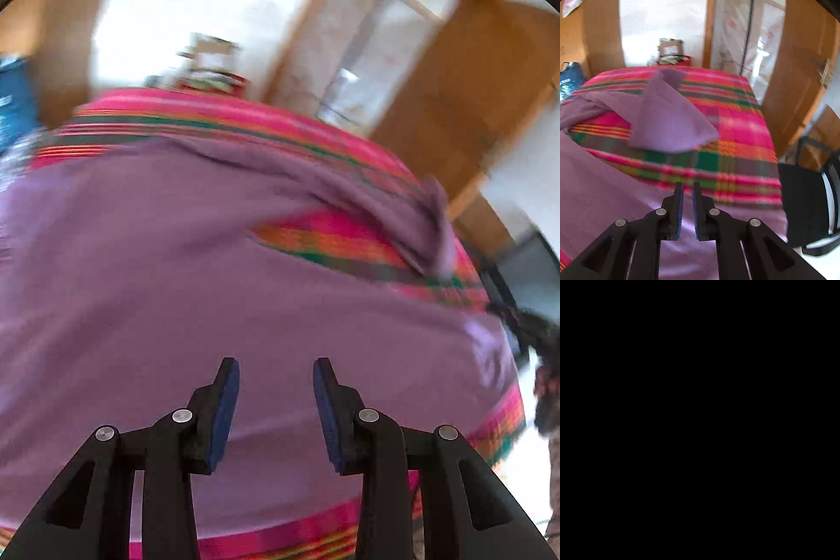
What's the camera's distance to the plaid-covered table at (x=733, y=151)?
22.1 centimeters.
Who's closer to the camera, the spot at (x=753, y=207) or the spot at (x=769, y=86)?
The spot at (x=753, y=207).
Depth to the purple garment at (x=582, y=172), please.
14.7 centimeters.
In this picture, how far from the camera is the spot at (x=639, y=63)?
128.2 centimeters.
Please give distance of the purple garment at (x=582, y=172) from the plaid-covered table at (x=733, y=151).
26.1 centimeters.
